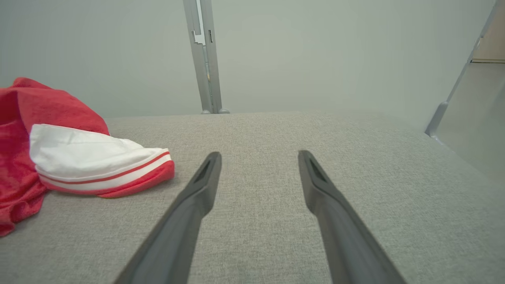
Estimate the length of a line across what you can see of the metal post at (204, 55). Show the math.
Physical size ≈ 7.9 cm
Opposite edges: (192, 58), (216, 54)
Size in the image = √((216 - 192)² + (58 - 54)²) = 24 px
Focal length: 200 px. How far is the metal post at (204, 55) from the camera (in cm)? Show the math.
Distance from the camera = focal length · physical size / size in the image = 200 · 7.9 / 24 = 65.8 cm
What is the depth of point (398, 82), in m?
0.730
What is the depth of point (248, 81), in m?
0.697
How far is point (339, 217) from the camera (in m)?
0.068
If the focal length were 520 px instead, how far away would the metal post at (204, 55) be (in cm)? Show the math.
Distance from the camera = focal length · physical size / size in the image = 520 · 7.9 / 24 = 171.2 cm
